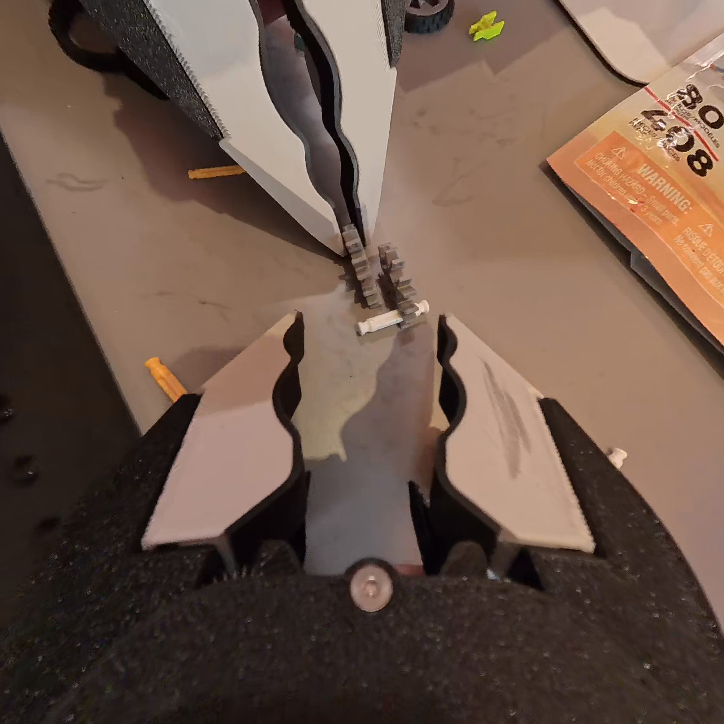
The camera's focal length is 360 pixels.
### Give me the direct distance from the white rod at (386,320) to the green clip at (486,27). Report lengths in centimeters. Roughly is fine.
18 centimeters

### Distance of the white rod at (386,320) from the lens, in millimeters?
157 millimeters

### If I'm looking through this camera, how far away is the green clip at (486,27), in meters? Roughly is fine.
0.20 meters

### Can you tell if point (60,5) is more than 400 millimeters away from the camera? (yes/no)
no

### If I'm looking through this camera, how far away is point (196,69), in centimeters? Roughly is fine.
10 centimeters

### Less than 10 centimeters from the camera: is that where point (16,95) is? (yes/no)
no

